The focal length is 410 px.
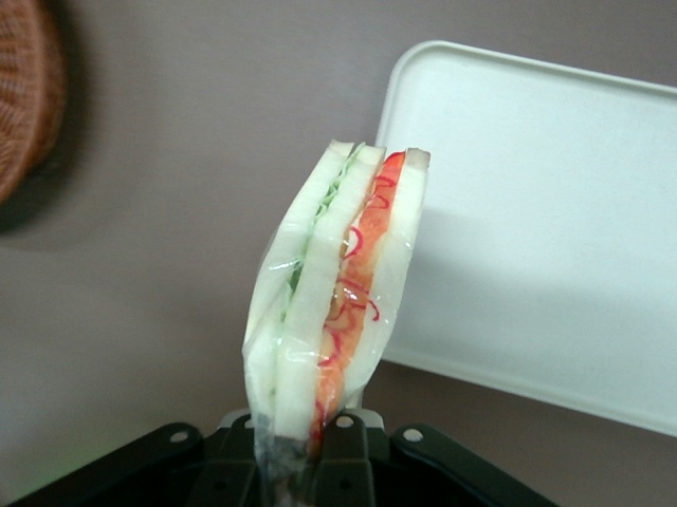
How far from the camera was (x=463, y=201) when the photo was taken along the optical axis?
0.339m

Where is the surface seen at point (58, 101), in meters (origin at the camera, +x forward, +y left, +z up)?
(0.331, 0.230, 0.128)

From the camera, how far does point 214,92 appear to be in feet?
1.148

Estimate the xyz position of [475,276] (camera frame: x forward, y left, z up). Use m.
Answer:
(0.351, -0.115, -0.015)

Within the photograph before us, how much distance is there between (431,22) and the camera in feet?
1.036

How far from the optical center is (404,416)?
1.288ft

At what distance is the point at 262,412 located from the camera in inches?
4.97

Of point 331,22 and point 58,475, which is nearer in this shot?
point 331,22

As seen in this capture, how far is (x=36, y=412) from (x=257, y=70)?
0.439 m

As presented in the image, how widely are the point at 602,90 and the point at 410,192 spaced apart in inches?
9.18

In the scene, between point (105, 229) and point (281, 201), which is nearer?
point (281, 201)

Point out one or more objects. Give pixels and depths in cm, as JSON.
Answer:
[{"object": "sandwich", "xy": [340, 296], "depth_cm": 14.9}]

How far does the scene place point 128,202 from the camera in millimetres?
381

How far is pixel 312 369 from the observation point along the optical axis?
0.428 feet

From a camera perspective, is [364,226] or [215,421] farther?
[215,421]

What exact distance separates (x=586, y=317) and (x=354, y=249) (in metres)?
0.281

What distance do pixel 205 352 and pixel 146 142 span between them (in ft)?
0.676

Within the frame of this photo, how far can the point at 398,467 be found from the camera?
0.105 metres
